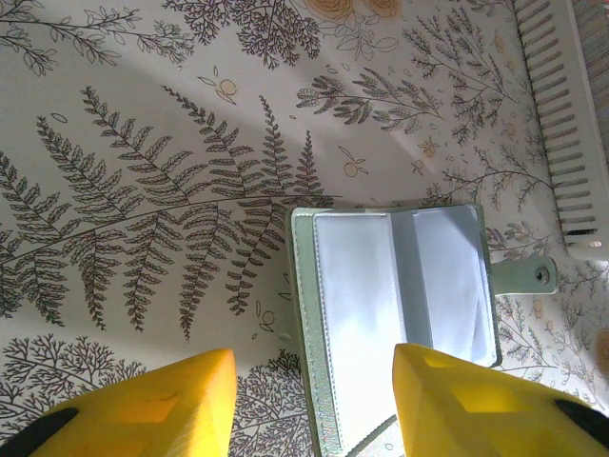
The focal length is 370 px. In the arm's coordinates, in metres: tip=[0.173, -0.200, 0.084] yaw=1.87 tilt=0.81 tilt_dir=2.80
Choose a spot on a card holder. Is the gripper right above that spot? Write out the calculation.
Card holder: pixel (395, 286)
Where the gripper would land: (223, 337)
Error right in the picture ≈ 0.082 m
Error up in the picture ≈ 0.021 m
Picture right, in the arm's axes = (cos(yaw), sin(yaw)) = (cos(1.87), sin(1.87)) = (-0.295, 0.956)
Picture up, in the arm's axes = (-sin(yaw), cos(yaw)) = (-0.956, -0.295)
Move = error right · picture right + error up · picture up = 0.082 · (-0.295, 0.956) + 0.021 · (-0.956, -0.295) = (-0.044, 0.072) m
Target = tip + move = (0.173, -0.200) + (-0.044, 0.072) = (0.129, -0.128) m
Length of the move = √((-0.044)² + 0.072²) = 0.084 m
Lined up (within 0.02 m)? 0.084 ≥ 0.02, so no
